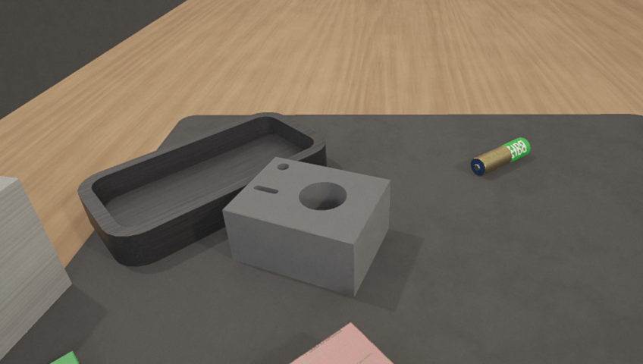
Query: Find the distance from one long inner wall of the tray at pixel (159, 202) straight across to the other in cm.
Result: 7
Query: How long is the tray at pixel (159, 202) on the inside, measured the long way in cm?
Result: 15
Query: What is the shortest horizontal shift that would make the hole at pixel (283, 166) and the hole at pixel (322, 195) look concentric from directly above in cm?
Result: 4
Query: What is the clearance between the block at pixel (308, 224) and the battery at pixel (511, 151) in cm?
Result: 9
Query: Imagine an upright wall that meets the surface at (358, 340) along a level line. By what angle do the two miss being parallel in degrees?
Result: 90
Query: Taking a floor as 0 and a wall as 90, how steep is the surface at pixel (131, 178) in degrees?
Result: 90
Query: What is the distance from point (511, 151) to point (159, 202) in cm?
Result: 26
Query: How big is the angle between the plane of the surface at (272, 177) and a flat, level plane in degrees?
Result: 0
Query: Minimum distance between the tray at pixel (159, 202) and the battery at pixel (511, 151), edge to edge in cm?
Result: 11
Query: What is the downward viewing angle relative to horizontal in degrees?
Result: 34
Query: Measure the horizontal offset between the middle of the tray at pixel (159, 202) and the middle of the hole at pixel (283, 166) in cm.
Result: 7
